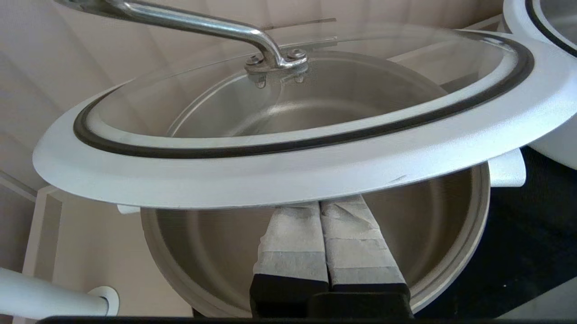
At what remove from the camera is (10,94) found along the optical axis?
35.5cm

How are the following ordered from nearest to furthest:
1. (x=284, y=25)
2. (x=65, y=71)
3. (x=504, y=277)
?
(x=504, y=277) → (x=65, y=71) → (x=284, y=25)

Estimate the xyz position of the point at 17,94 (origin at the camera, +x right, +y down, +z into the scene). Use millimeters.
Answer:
(-334, -89, 357)

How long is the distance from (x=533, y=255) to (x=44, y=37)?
0.59m

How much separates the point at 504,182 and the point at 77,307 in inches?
17.06

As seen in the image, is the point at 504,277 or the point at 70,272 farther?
the point at 70,272

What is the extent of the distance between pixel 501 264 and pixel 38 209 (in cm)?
59.2

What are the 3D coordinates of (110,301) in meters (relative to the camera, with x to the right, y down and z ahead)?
(-0.211, 0.158, 0.341)

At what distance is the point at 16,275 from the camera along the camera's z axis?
0.822 ft

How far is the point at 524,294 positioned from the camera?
294 millimetres

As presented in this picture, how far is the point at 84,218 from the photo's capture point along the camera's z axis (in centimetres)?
41.8

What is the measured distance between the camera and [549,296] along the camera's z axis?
29.0cm

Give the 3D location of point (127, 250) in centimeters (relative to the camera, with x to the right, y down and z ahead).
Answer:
(-21.1, 11.0, 37.8)

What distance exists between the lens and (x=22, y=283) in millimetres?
252

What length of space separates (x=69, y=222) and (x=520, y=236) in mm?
583

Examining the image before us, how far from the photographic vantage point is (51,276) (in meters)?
0.37

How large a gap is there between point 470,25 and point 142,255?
2.196 feet

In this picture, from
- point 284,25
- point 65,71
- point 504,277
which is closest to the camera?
point 504,277

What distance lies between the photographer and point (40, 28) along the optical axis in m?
0.33

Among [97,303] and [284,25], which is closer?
[97,303]

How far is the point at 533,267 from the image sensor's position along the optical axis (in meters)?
0.31

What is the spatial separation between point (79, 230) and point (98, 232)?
0.03 metres
